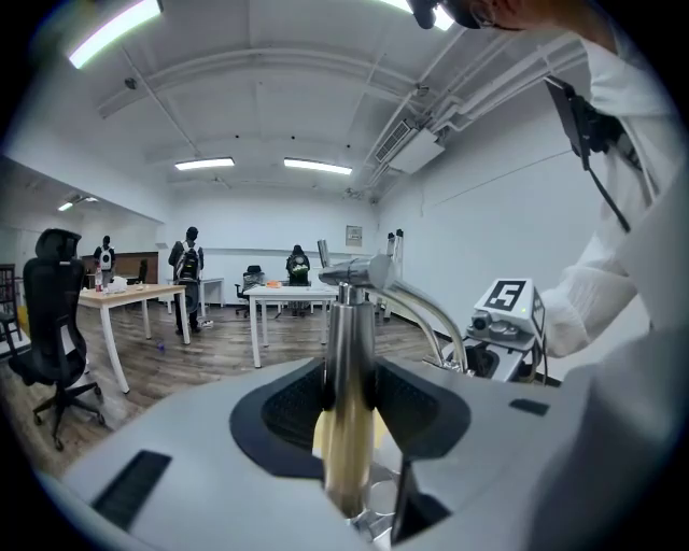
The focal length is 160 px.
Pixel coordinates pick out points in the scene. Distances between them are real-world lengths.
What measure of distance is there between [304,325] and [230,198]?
3714 millimetres

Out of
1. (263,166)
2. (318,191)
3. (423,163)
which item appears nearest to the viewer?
(423,163)

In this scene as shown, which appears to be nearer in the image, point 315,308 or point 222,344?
point 222,344

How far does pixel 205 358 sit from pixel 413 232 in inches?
147.92

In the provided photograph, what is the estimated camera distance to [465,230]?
1.93m

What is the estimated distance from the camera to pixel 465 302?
1.94m

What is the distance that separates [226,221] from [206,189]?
1174 mm

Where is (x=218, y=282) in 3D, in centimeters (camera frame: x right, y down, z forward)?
(-317.3, 13.6, 339.1)

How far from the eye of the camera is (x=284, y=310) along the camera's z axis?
11.958 feet

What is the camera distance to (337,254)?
4248mm

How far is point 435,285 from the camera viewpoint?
8.171 feet

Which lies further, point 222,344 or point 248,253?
point 248,253

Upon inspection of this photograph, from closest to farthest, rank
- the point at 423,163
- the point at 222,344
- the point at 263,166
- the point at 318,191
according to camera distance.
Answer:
the point at 222,344, the point at 423,163, the point at 263,166, the point at 318,191

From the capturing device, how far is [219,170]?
2884 millimetres

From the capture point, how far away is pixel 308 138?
2467mm

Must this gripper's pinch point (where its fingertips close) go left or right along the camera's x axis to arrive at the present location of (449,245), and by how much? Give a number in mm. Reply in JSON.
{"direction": "right", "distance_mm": 1551}

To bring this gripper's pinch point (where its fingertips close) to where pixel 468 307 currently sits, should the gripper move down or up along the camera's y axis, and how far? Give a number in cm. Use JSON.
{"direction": "down", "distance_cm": 35.6}

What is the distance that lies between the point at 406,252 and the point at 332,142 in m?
2.66

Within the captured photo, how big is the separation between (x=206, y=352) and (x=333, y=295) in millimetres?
1643

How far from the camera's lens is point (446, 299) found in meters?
2.26

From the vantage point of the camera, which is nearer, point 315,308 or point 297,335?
point 297,335

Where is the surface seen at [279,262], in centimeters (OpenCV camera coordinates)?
(-168.1, -37.3, 386.0)

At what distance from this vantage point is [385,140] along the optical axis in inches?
82.08

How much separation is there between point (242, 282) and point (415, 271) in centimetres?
393.0

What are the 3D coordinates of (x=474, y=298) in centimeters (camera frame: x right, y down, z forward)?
(167.3, 28.5, 181.3)

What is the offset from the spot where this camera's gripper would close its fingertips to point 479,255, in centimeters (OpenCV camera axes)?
(169.9, -33.0, 163.7)

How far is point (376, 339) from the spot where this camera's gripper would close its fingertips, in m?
2.40
